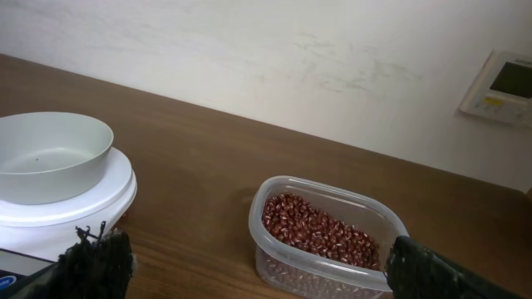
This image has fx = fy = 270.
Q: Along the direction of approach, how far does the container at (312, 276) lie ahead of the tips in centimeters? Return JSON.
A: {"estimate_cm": 10.1}
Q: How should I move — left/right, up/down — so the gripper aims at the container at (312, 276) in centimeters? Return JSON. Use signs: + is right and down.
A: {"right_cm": 4.4, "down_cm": 13.5}
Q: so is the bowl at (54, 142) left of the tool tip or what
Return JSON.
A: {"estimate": true}
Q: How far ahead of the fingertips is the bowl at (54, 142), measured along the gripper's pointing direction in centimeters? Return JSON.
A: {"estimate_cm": 21.5}
